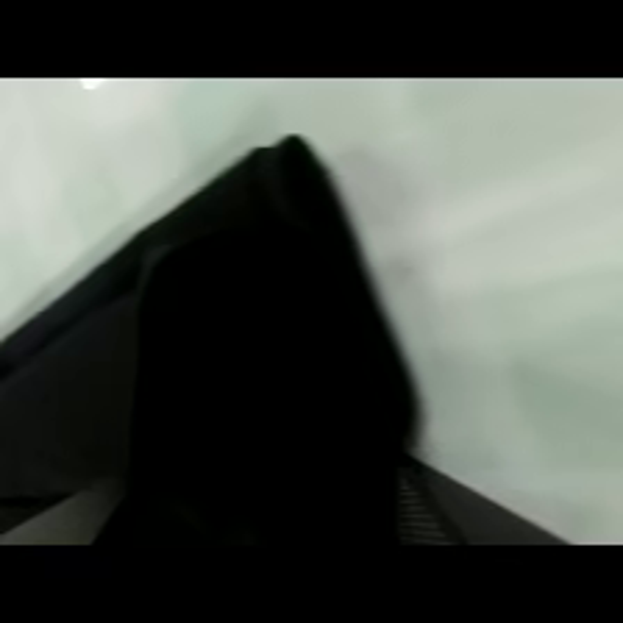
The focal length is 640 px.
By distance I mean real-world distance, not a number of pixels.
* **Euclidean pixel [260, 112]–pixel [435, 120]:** 5.4 cm.
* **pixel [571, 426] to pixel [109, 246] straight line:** 17.0 cm.
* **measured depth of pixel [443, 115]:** 14.2 cm.
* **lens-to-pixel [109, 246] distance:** 23.8 cm.
